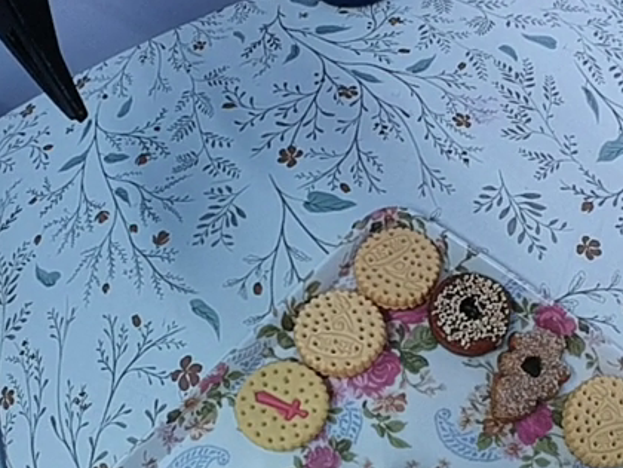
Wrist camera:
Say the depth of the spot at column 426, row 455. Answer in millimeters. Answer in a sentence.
Measured from the camera, the spot at column 426, row 455 is 225 mm away.

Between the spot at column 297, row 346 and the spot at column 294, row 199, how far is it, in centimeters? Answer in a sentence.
The real-world distance between the spot at column 294, row 199 and the spot at column 297, row 346 is approximately 10.6 cm.

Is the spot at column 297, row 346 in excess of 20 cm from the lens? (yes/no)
yes

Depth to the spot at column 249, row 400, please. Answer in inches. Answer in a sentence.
The spot at column 249, row 400 is at a depth of 9.7 in.

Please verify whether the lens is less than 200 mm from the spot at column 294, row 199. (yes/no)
no

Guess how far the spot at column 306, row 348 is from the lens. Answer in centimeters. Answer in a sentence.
In this image, the depth of the spot at column 306, row 348 is roughly 25.5 cm.

